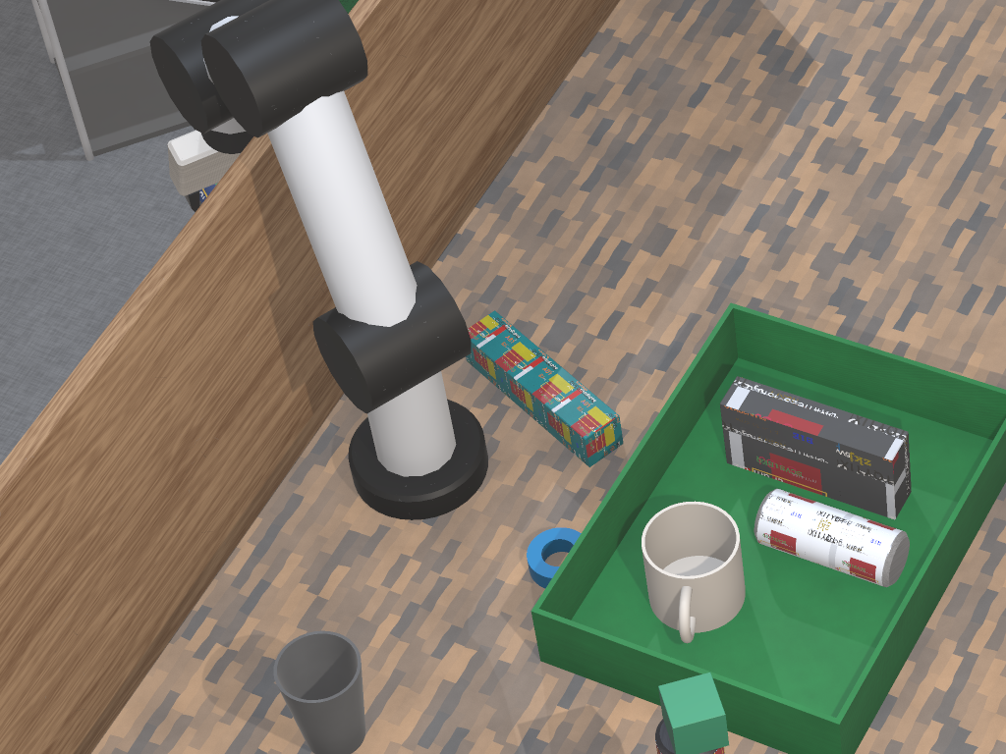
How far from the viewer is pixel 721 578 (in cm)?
288.9

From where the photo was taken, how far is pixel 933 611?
2.92m

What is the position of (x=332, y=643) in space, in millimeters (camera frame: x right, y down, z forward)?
(-150, 235, 2867)

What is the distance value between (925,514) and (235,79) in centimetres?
75.6

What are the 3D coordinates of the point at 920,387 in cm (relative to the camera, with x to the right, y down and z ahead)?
(38.9, 1.0, 303.8)

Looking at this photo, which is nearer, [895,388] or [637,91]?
[895,388]

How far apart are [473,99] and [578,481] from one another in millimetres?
468

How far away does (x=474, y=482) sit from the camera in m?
3.06

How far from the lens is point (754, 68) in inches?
134.40

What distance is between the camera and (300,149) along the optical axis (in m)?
2.82

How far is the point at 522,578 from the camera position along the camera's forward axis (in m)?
3.00

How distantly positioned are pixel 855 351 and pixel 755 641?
0.31 metres

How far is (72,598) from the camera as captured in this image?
113.51 inches

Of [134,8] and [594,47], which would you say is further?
[134,8]

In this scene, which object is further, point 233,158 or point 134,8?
point 134,8

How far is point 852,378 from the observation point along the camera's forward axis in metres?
3.08

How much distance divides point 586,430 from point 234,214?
394 mm
